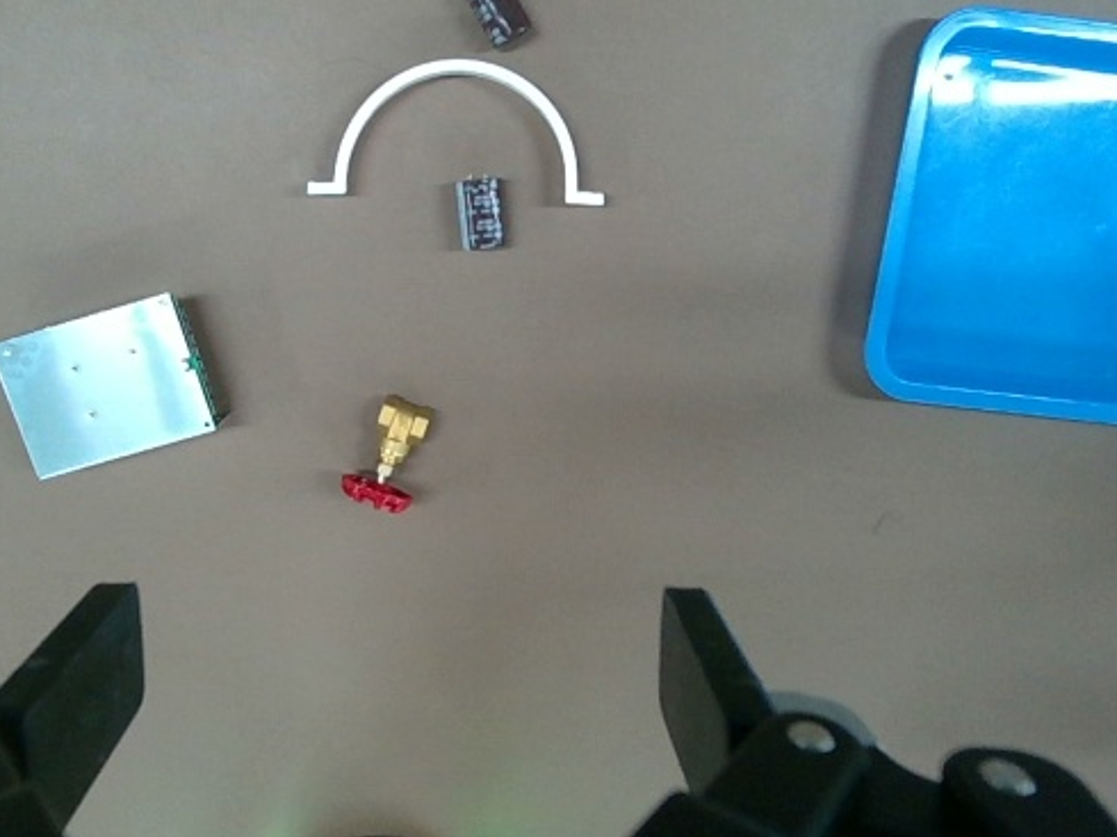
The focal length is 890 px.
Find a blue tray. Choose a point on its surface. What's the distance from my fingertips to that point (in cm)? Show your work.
Where the fingertips would meet: at (401, 635), depth ≈ 16.4 cm
Blue tray: at (1029, 267), depth ≈ 62.4 cm
Ahead = object depth - fingertip depth = 62.4 - 16.4 = 46.0 cm
Right of the fingertips ≈ 41.8 cm
Down from the fingertips ≈ -8.6 cm
Straight-line distance = √(ahead² + right² + down²) = √(46.0² + 41.8² + (-8.6)²) = 62.7 cm
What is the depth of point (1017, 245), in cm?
62.2
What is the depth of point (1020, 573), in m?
0.660
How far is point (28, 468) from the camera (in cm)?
64.1
